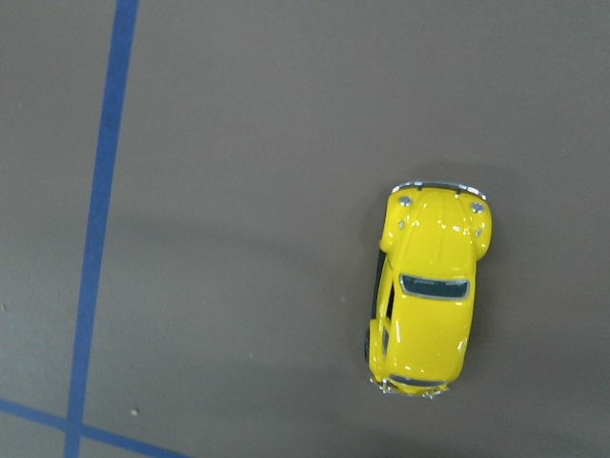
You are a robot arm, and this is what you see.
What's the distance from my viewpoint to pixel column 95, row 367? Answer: 267 mm
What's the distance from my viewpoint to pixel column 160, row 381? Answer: 266 mm
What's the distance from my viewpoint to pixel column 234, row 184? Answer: 224 mm
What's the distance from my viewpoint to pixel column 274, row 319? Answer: 247 mm
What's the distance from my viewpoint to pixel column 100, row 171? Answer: 228 mm
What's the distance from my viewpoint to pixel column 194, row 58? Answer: 207 mm
